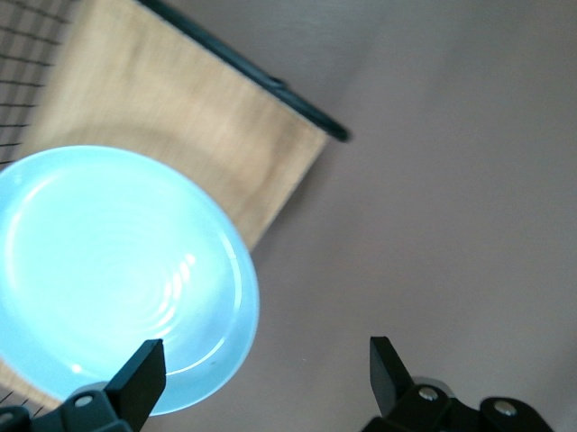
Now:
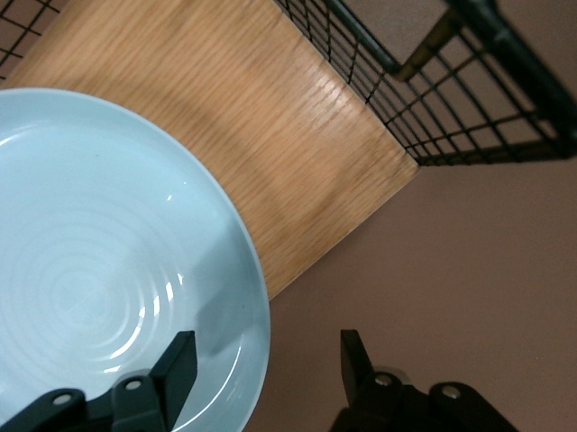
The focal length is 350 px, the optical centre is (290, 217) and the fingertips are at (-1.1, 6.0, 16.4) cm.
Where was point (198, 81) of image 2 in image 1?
[159, 112]
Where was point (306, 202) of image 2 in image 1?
[257, 177]
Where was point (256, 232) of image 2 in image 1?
[230, 206]
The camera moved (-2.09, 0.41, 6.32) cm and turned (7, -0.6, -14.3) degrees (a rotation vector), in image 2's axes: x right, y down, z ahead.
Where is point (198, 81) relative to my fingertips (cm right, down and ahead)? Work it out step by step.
Same point in image 1: (159, 112)
Lens distortion: small
With the camera's turn undone = (159, 112) rotated by (-7, 0.6, 14.3) degrees = (191, 130)
Shift in y = 130 − 81 = 49 px
Pixels from centre = 130 − 217 = -87 px
Depth = (focal length × move down − pixels from centre × move ahead) / shift = (350 × 0.41 − (-87) × 6.32) / 49 = (143.5 − (-549.84)) / 49 = 693.34 / 49 = 14.1 cm
Right of the camera = (x − centre x) × depth / focal length = (198 − 290) × 14.1 / 350 = -3.7 cm
Down from the camera = (y − centre y) × depth / focal length = (81 − 217) × 14.1 / 350 = -5.5 cm
Offset = (right, down, depth) − fingertips = (-3.7, -5.5, 14.1) − (-1.1, 6.0, 16.4) = (-2.6, -11.5, -2.3) cm
Between the fingers? no
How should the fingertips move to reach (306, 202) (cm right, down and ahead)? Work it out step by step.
Same point in image 1: (257, 177)
Lens distortion: small
With the camera's turn undone = (257, 177) rotated by (-7, 0.6, 14.3) degrees = (266, 213)
Shift in x = 266 − 306 = -40 px
Pixels from centre = 266 − 290 = -24 px
Depth = (focal length × move right − pixels from centre × move ahead) / shift = (350 × (-2.09) − (-24) × 6.32) / (-40) = (-731.5 − (-151.68)) / (-40) = -579.82 / (-40) = 14.5 cm
Right of the camera = (x − centre x) × depth / focal length = (306 − 290) × 14.5 / 350 = 0.7 cm
Down from the camera = (y − centre y) × depth / focal length = (202 − 217) × 14.5 / 350 = -0.6 cm
Offset = (right, down, depth) − fingertips = (0.7, -0.6, 14.5) − (-1.1, 6.0, 16.4) = (1.8, -6.6, -1.9) cm
Between the fingers? no
